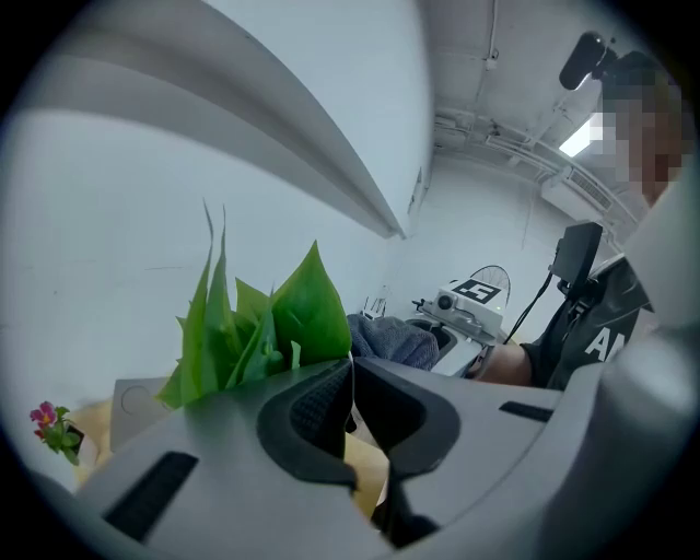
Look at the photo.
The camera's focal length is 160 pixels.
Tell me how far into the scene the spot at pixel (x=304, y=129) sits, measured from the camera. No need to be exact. 366 millimetres
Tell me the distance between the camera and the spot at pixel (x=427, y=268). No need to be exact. 2370 millimetres
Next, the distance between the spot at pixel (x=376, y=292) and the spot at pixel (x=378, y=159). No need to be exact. 1959 millimetres
